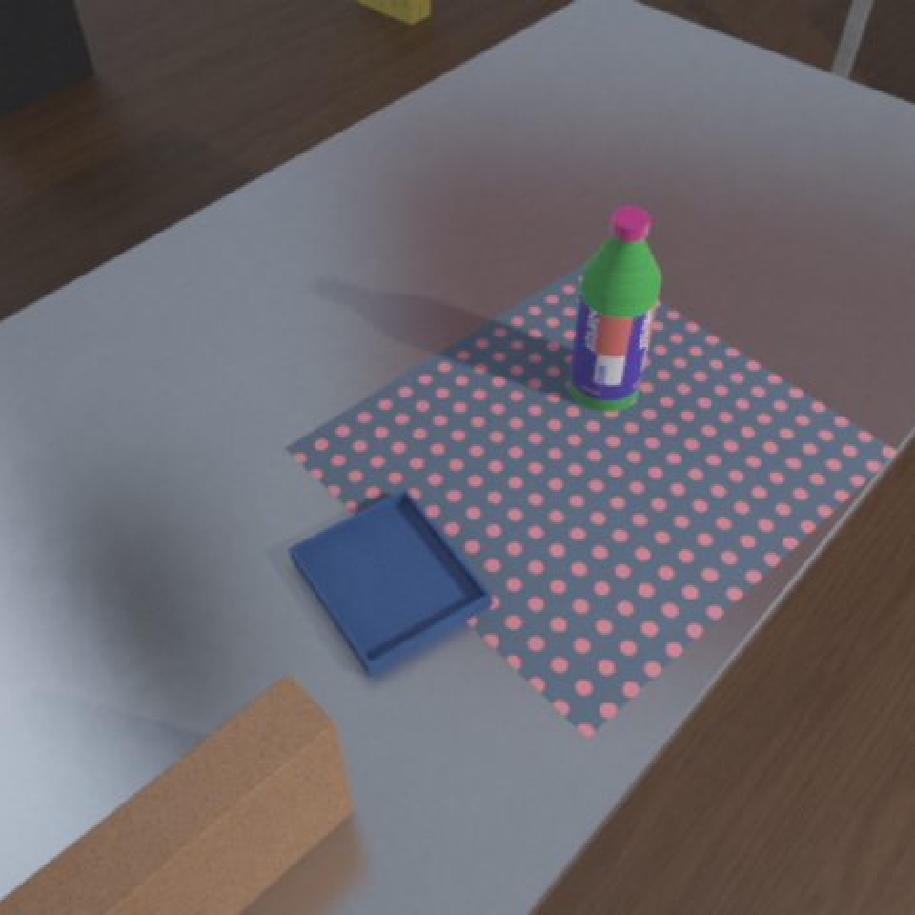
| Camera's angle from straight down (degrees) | 41 deg |
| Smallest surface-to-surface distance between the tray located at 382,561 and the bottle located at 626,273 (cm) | 19.6cm |
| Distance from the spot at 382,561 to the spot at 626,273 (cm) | 31.1cm |
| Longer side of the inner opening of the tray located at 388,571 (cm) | 12.2cm |
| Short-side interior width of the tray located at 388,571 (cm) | 10.6cm |
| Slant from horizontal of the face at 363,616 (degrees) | 0 deg |
